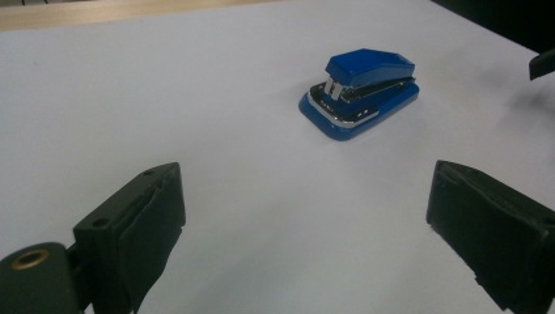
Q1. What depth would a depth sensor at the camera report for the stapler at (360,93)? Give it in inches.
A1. 9.6 inches

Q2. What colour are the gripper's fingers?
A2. Black or very dark grey

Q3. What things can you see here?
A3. A stapler, a table and dark gripper fingers

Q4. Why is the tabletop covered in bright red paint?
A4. The tabletop isn't red; it's a pale whitish grey.

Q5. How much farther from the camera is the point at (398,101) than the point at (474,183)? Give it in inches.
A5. 7.8 inches

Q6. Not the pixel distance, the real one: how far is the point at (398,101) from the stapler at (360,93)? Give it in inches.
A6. 2.2 inches

